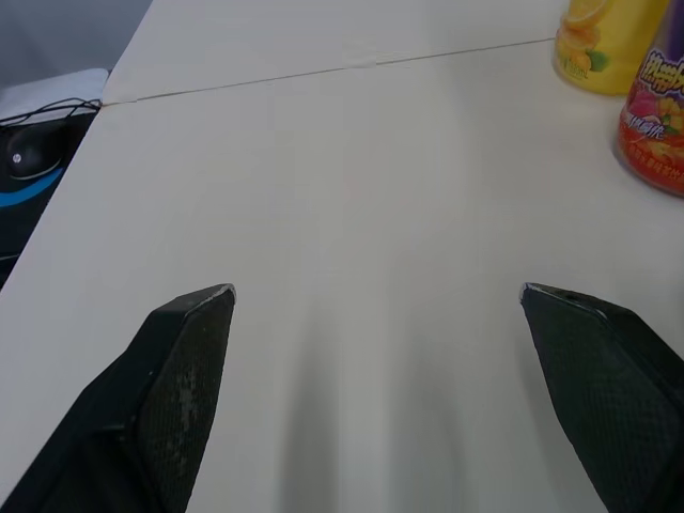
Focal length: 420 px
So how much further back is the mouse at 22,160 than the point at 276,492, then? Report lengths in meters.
0.442

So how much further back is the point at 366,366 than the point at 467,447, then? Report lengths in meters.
0.023

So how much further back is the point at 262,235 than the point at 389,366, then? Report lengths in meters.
0.046

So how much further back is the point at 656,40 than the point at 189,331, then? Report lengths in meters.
0.092

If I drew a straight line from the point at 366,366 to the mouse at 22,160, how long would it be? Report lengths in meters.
0.641

